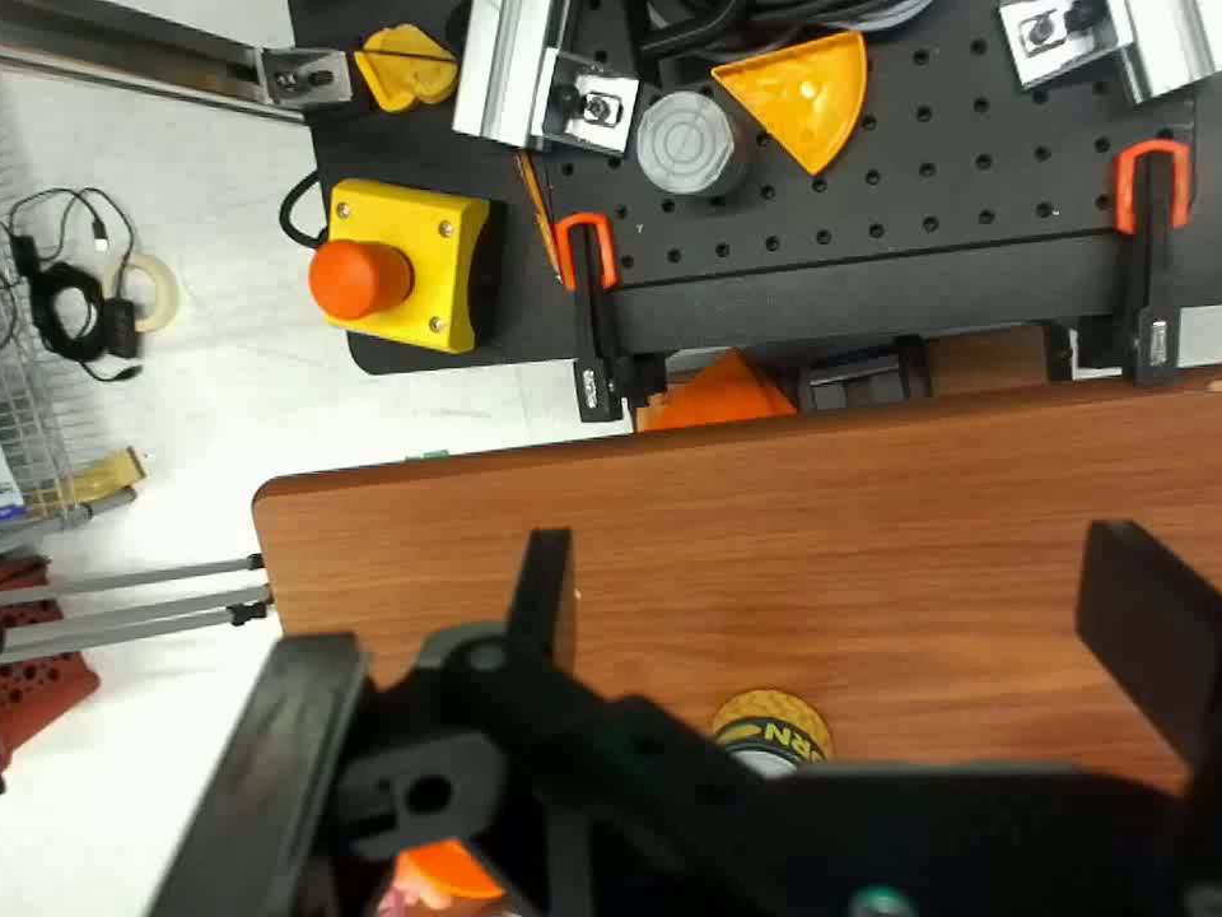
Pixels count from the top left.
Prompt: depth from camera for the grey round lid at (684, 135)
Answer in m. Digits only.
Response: 0.426

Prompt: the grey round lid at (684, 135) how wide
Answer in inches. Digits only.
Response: 1.8

